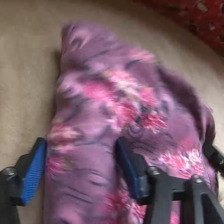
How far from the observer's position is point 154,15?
258 millimetres

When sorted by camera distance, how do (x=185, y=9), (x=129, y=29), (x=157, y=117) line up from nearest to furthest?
1. (x=157, y=117)
2. (x=129, y=29)
3. (x=185, y=9)

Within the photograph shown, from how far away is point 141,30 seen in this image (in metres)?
0.214

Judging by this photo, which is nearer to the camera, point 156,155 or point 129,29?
point 156,155

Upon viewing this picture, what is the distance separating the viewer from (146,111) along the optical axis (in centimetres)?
11.9

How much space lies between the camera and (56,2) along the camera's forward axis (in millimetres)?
166

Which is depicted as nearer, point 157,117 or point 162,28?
point 157,117

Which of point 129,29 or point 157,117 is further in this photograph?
point 129,29

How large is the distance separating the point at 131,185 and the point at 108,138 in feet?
0.125

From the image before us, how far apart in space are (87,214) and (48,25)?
0.604 ft

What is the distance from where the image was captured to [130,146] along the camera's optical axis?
10.4 centimetres

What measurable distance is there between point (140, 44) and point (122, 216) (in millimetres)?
196

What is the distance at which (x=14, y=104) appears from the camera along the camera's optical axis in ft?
0.356

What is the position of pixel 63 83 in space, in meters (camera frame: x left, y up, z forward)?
(0.036, 0.021, 0.112)

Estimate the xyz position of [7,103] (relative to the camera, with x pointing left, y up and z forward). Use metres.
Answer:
(0.084, 0.005, 0.106)

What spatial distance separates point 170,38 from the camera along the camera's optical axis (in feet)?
0.801

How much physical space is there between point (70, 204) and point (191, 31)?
1.379 feet

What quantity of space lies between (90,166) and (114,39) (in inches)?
4.50

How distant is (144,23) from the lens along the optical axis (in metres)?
0.225

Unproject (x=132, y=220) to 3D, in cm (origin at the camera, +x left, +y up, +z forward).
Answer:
(-1.6, -6.7, 7.9)

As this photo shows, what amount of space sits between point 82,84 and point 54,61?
0.049 m

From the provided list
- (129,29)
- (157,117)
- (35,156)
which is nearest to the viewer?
(35,156)

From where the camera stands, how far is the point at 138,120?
0.117 meters
